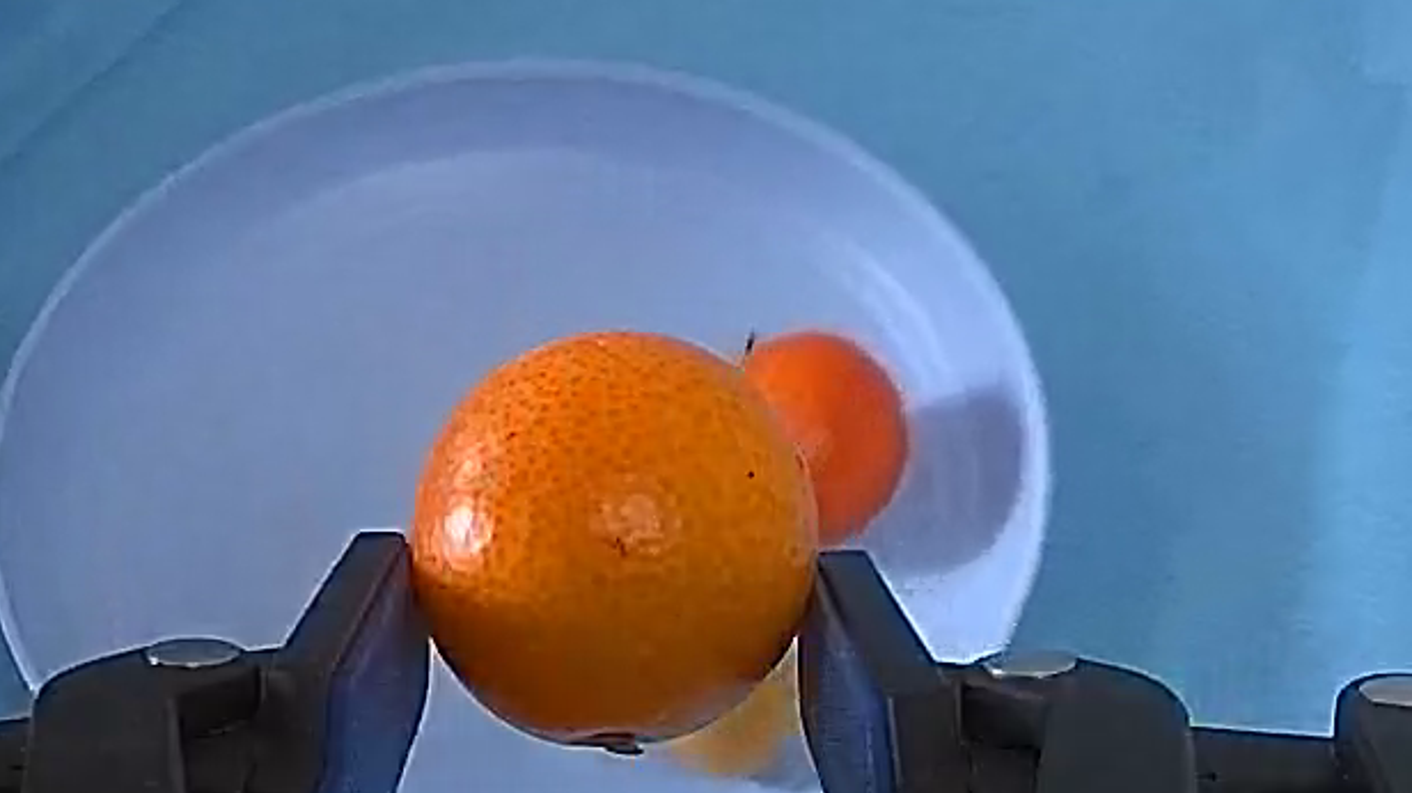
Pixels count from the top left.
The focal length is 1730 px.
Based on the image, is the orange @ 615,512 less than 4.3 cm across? Yes
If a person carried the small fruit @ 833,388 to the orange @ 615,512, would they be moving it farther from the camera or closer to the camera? closer
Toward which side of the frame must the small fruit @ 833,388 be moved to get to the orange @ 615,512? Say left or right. left
